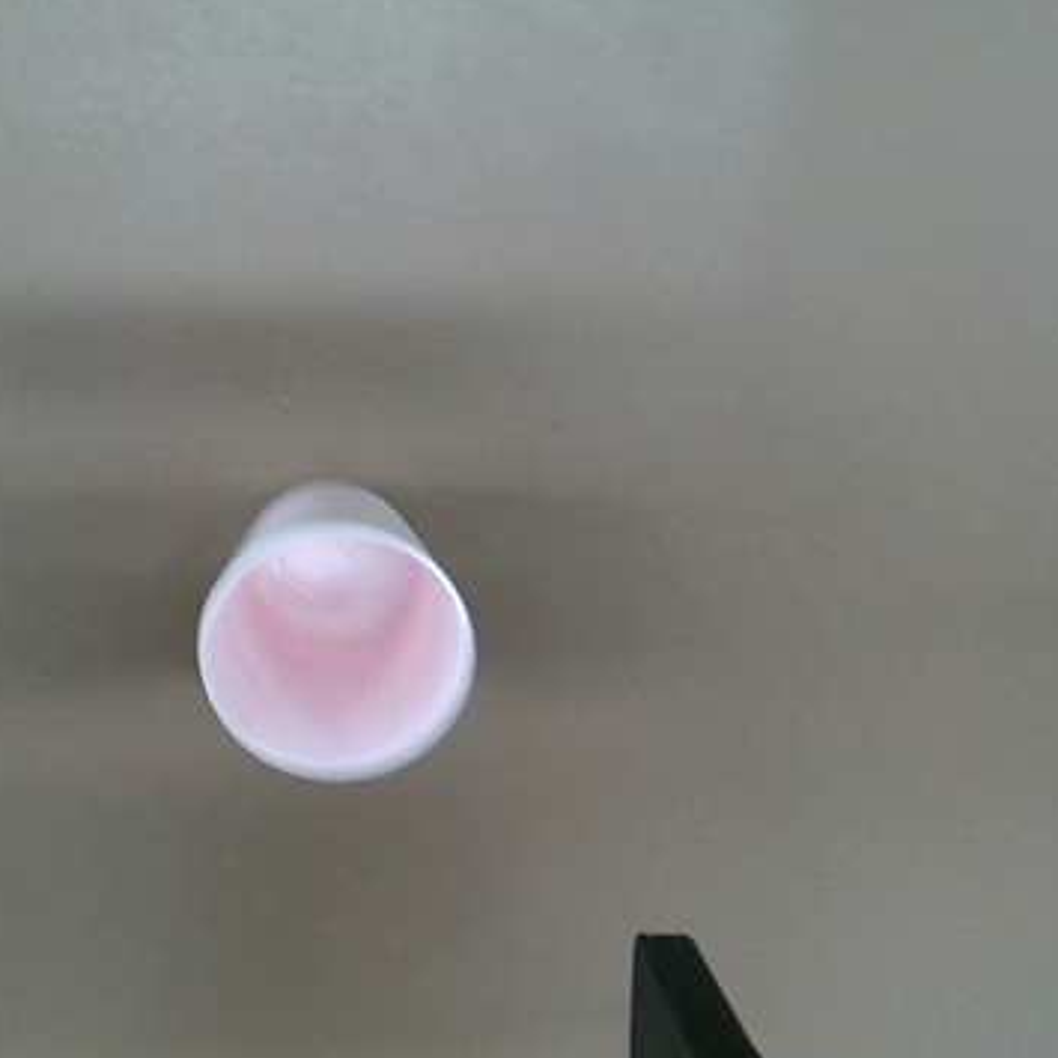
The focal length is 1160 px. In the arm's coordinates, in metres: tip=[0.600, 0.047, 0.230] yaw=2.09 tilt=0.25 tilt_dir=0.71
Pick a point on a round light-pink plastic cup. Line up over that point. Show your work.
Round light-pink plastic cup: pixel (371, 612)
Where the gripper would land: (302, 503)
Gap right in the picture ≈ 0.021 m
Gap up in the picture ≈ -0.046 m
Picture right, in the arm's axes = (cos(yaw), sin(yaw)) = (cos(2.09), sin(2.09)) = (-0.496, 0.868)
Picture up, in the arm's axes = (-sin(yaw), cos(yaw)) = (-0.868, -0.496)
Move = gap right · picture right + gap up · picture up = 0.021 · (-0.496, 0.868) + (-0.046) · (-0.868, -0.496) = (0.030, 0.041) m
Goal = tip + move = (0.600, 0.047) + (0.030, 0.041) = (0.630, 0.088) m
Distance to move = √(0.030² + 0.041²) = 0.051 m
Already lined up (within 0.02 m)? 0.051 ≥ 0.02, so no
